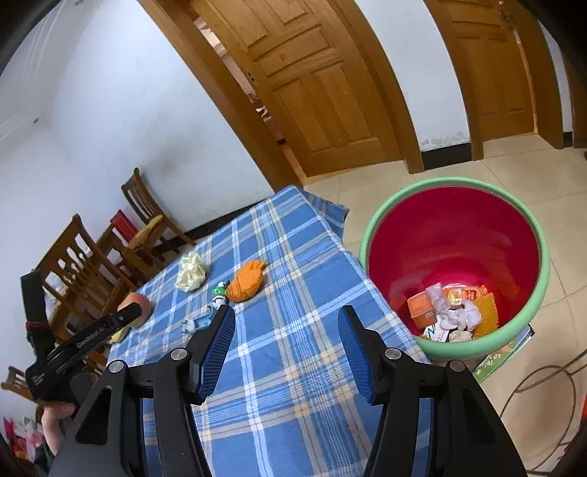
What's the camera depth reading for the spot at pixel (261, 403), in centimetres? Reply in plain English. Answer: 17.4 centimetres from the camera.
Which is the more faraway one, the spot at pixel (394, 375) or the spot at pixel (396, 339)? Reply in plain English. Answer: The spot at pixel (396, 339) is the farther one.
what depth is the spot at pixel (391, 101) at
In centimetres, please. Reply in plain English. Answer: 90.1 centimetres or so.
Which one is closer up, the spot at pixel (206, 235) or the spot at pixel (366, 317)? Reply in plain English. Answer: It looks like the spot at pixel (366, 317) is nearer.
